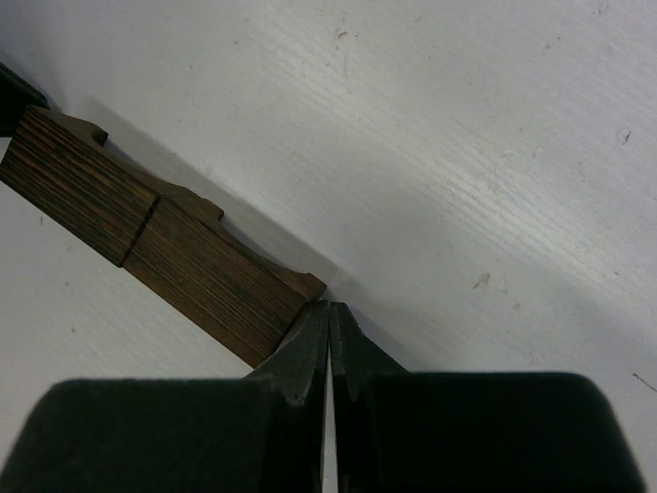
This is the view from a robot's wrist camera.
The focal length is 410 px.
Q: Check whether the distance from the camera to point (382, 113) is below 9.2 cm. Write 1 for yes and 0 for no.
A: 0
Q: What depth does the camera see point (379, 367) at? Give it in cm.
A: 8.6 cm
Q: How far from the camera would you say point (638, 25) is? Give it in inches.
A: 5.0 in
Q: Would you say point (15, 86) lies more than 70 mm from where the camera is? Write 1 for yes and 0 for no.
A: 1
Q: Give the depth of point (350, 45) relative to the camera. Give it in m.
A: 0.143 m
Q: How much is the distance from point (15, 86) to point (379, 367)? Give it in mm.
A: 159 mm
